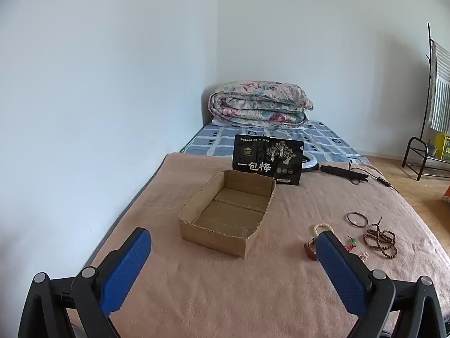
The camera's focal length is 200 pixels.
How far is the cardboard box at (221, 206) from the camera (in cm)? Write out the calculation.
Physical size ≈ 18.5 cm
Endpoints: (193, 197), (262, 220)
Size in pixels = √((262 − 193)² + (220 − 197)²) = 73 px
Distance from the camera = focal length × physical size / size in pixels = 200 × 18.5 / 73 = 50.7 cm
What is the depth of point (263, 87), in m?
1.274
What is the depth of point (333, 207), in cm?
54.1
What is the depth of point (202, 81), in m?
1.276
